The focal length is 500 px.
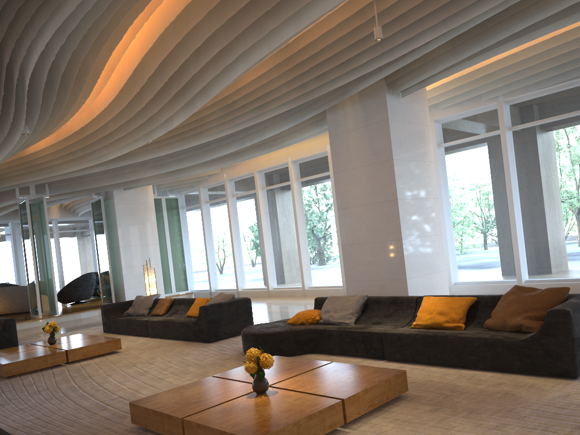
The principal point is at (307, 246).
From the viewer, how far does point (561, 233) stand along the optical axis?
28.4 ft

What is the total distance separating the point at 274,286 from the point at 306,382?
9.91m

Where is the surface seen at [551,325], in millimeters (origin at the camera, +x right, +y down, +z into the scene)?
(1991, 648, 4098)

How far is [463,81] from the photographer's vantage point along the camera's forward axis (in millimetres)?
8814

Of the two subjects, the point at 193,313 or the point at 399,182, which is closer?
the point at 399,182

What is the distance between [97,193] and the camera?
594 inches

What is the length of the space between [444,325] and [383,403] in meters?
1.56

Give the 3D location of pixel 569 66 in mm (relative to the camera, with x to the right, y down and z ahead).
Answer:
(4086, -2805, 7829)

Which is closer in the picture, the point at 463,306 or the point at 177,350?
the point at 463,306

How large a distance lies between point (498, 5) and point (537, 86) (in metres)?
3.83

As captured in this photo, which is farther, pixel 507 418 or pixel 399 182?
pixel 399 182

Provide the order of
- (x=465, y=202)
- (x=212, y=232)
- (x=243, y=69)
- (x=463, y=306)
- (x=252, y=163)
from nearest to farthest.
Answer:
(x=463, y=306)
(x=243, y=69)
(x=465, y=202)
(x=252, y=163)
(x=212, y=232)

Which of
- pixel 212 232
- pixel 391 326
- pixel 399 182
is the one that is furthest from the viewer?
pixel 212 232

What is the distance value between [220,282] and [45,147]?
6696mm

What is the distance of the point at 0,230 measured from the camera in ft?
62.8

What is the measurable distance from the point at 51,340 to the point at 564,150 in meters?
8.93

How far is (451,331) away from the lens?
5000 millimetres

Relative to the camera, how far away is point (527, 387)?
3973mm

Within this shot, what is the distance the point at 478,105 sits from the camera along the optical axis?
30.4ft

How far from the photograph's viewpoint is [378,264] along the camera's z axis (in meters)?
8.14

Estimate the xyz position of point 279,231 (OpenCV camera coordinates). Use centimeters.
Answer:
(-76, -40, 1365)

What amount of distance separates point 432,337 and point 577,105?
18.8 feet

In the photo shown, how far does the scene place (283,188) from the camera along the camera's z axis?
13405 millimetres
